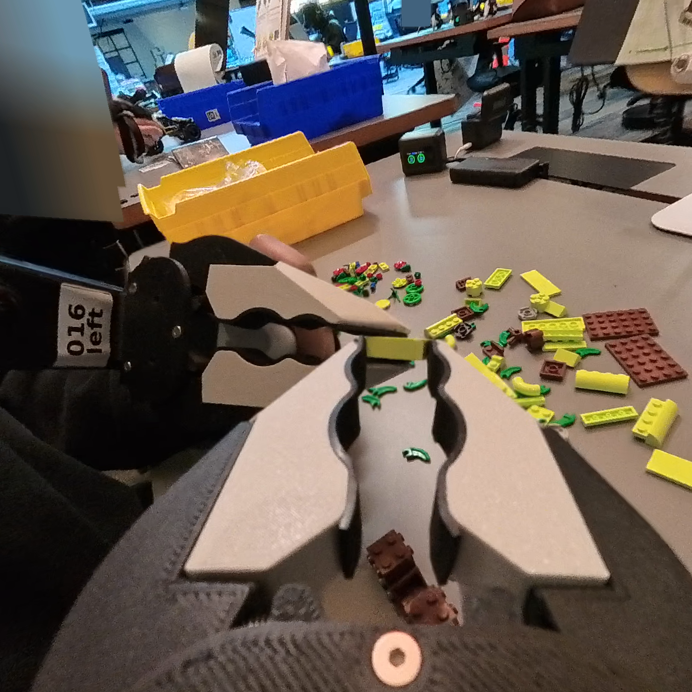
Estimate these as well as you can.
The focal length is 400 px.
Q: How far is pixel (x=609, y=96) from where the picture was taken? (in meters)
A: 3.414 metres.
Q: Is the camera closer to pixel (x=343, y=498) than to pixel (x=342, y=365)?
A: Yes.
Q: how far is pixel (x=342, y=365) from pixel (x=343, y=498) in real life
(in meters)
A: 0.048 metres.
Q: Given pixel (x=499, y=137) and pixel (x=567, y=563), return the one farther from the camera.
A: Pixel (x=499, y=137).
